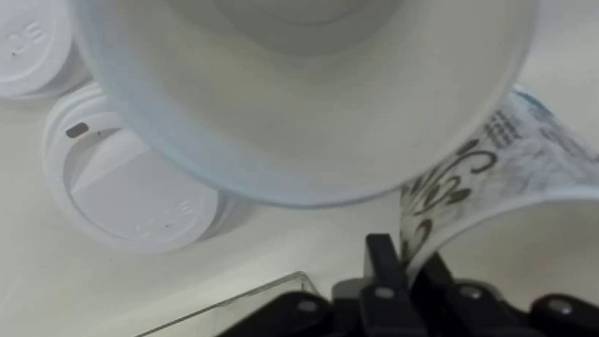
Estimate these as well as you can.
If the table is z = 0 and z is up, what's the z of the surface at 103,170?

It's 17 mm up.

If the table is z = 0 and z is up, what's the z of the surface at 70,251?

It's 0 mm up.

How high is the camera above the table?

It's 215 mm up.

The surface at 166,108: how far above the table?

Its height is 105 mm.

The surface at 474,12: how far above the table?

Its height is 94 mm.

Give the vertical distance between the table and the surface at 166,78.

Its height is 99 mm.

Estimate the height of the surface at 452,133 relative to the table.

It's 112 mm up.

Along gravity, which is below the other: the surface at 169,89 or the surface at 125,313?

It's the surface at 125,313.

